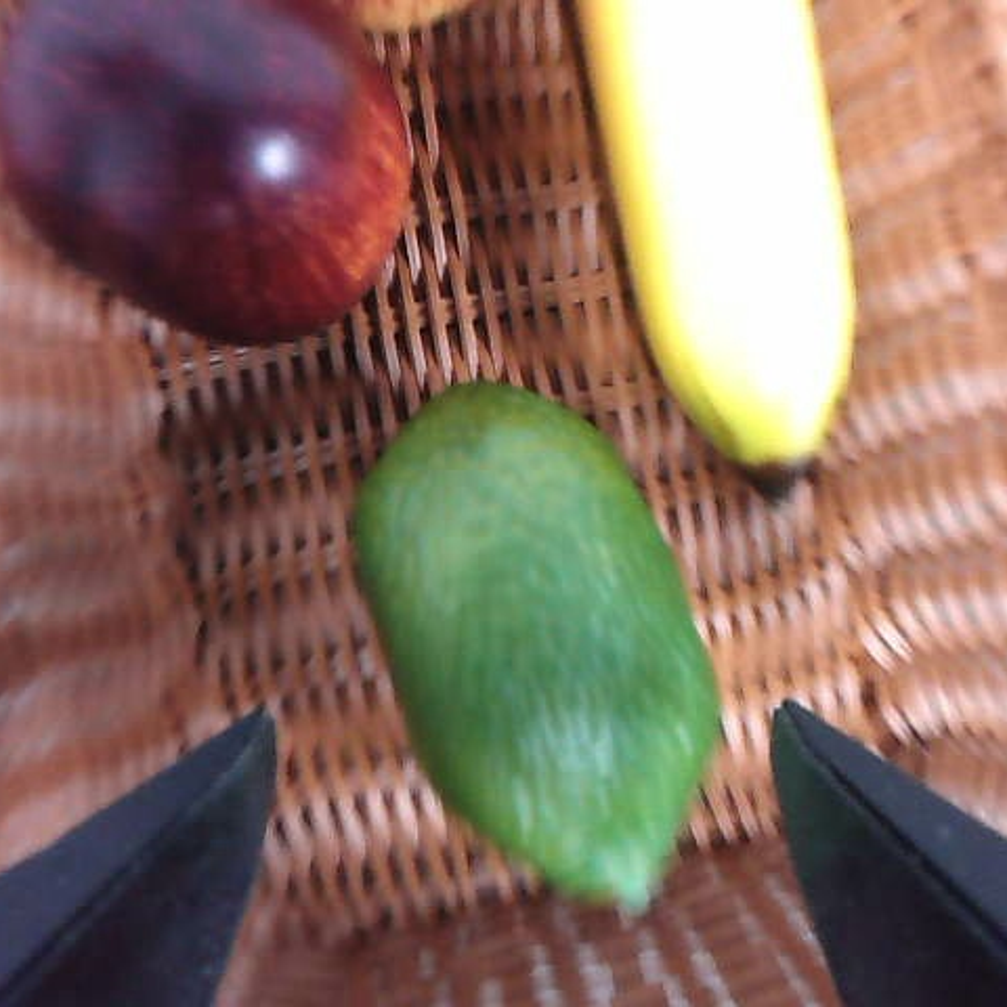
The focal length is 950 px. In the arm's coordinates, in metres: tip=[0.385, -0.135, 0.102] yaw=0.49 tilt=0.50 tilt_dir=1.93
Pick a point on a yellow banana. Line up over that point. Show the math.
Yellow banana: pixel (710, 89)
Going straight down, the gripper lands at: (528, 723)
Error right in the picture: about 0.033 m
Error up in the picture: about 0.107 m
Picture right, in the arm's axes = (cos(yaw), sin(yaw)) = (cos(0.49), sin(0.49)) = (0.882, 0.471)
Picture up, in the arm's axes = (-sin(yaw), cos(yaw)) = (-0.471, 0.882)
Move = error right * picture right + error up * picture up = 0.033 * (0.882, 0.471) + 0.107 * (-0.471, 0.882) = (-0.021, 0.110) m
New position = tip + move = (0.385, -0.135) + (-0.021, 0.110) = (0.364, -0.025) m
Distance to move = sqrt((-0.021)^2 + 0.110^2) = 0.112 m
Lined up before the move (within 0.02 m)? 0.112 >= 0.02, so no
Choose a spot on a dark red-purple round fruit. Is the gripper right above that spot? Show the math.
Dark red-purple round fruit: pixel (206, 152)
Going straight down, the gripper lands at: (528, 723)
Error right in the picture: about -0.047 m
Error up in the picture: about 0.083 m
Picture right, in the arm's axes = (cos(yaw), sin(yaw)) = (cos(0.49), sin(0.49)) = (0.882, 0.471)
Picture up, in the arm's axes = (-sin(yaw), cos(yaw)) = (-0.471, 0.882)
Move = error right * picture right + error up * picture up = -0.047 * (0.882, 0.471) + 0.083 * (-0.471, 0.882) = (-0.081, 0.051) m
New position = tip + move = (0.385, -0.135) + (-0.081, 0.051) = (0.304, -0.084) m
Distance to move = sqrt((-0.081)^2 + 0.051^2) = 0.096 m
Lined up (within 0.02 m)? 0.096 >= 0.02, so no
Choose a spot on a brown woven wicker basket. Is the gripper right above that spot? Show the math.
Brown woven wicker basket: pixel (99, 502)
Going straight down, the gripper lands at: (528, 723)
Error right in the picture: about -0.076 m
Error up in the picture: about 0.038 m
Picture right, in the arm's axes = (cos(yaw), sin(yaw)) = (cos(0.49), sin(0.49)) = (0.882, 0.471)
Picture up, in the arm's axes = (-sin(yaw), cos(yaw)) = (-0.471, 0.882)
Move = error right * picture right + error up * picture up = -0.076 * (0.882, 0.471) + 0.038 * (-0.471, 0.882) = (-0.085, -0.002) m
New position = tip + move = (0.385, -0.135) + (-0.085, -0.002) = (0.300, -0.137) m
Distance to move = sqrt((-0.085)^2 + (-0.002)^2) = 0.085 m
Lined up (within 0.02 m)? 0.085 >= 0.02, so no
